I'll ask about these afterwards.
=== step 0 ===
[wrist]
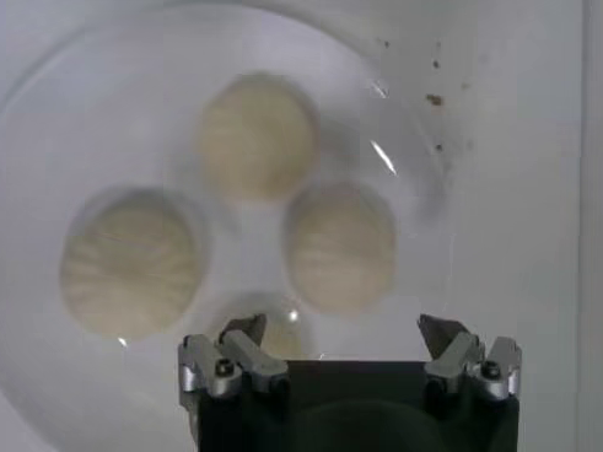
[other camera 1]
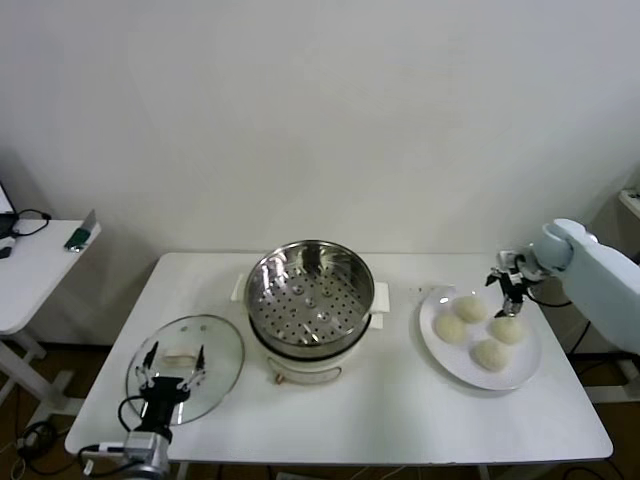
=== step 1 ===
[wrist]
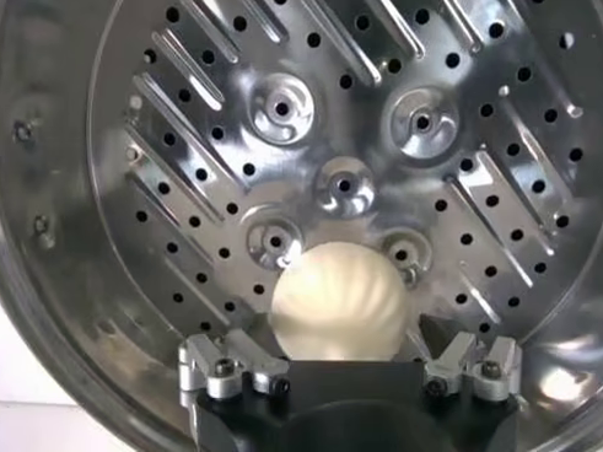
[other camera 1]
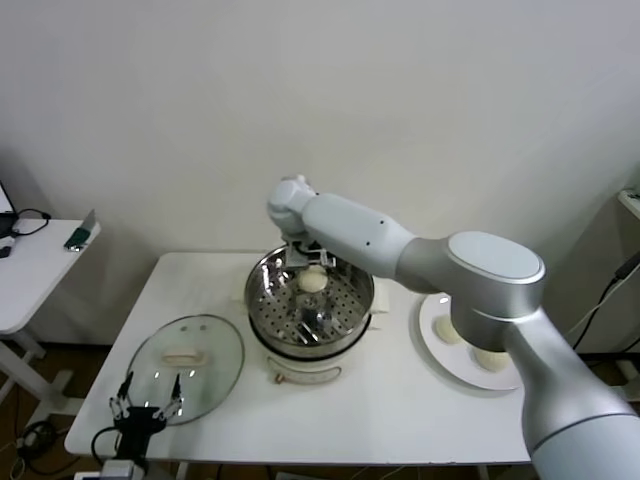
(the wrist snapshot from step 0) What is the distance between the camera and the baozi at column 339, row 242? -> 296 millimetres
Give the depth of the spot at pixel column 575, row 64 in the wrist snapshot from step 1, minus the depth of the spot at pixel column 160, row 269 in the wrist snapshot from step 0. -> -95 millimetres
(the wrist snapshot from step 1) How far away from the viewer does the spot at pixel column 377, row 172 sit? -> 212 millimetres
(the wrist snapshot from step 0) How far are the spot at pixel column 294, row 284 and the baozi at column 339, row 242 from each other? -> 45 millimetres
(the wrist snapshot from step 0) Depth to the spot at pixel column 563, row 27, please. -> 315 millimetres
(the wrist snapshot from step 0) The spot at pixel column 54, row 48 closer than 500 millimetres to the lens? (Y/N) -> Y
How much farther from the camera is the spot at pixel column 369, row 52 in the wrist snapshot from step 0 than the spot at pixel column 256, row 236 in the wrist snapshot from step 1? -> 58 millimetres
